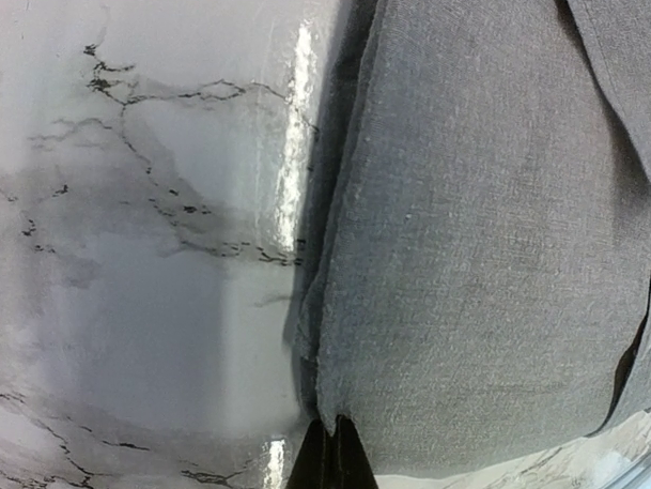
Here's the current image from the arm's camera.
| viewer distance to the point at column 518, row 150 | 4.1 in. |
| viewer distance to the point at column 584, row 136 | 4.5 in. |
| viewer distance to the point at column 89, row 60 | 2.7 in. |
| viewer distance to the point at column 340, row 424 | 3.3 in. |
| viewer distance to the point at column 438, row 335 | 4.1 in. |
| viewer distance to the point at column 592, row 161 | 4.6 in. |
